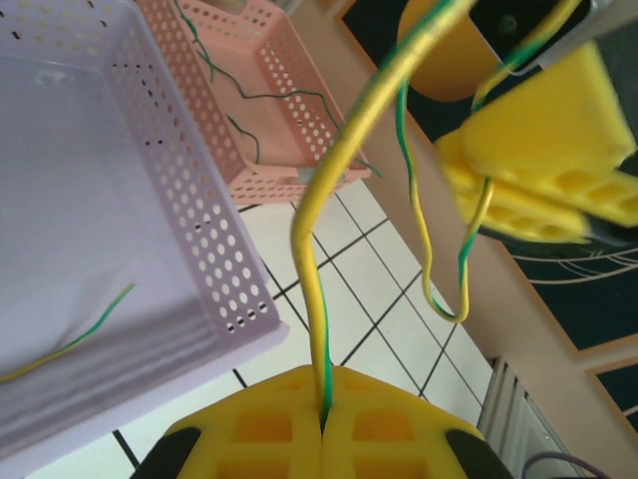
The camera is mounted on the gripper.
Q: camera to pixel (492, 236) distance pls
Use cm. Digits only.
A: 15.1
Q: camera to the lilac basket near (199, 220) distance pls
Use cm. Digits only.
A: 33.4
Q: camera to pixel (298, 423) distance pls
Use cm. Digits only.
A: 6.7
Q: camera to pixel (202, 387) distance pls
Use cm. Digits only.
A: 31.2
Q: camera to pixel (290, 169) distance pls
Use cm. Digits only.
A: 38.8
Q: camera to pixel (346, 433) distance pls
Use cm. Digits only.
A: 6.4
